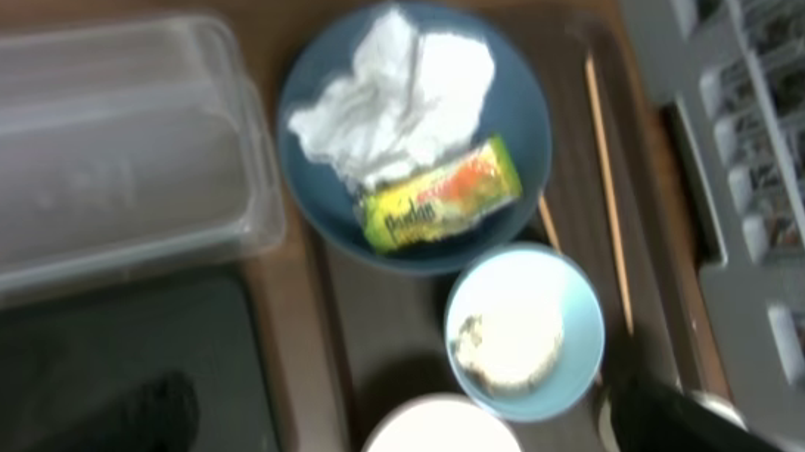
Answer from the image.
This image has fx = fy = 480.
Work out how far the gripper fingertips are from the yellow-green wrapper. 28.3 centimetres
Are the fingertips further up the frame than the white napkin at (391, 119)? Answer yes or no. No
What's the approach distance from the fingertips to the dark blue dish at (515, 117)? 30.9 centimetres
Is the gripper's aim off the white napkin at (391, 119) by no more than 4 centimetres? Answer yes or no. Yes
